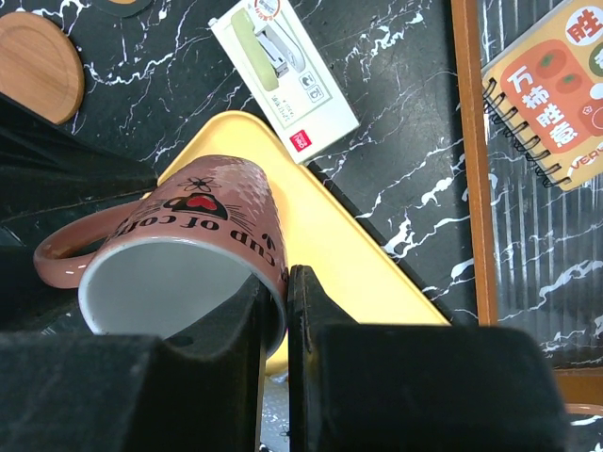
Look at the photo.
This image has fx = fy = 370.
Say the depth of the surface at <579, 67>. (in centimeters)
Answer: Estimated at 23.5 cm.
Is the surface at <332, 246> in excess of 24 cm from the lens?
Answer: yes
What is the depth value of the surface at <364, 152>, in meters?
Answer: Maybe 0.295 m.
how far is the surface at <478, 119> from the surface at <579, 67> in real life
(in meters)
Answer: Around 0.067 m, point to point.
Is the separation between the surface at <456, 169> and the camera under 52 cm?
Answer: yes
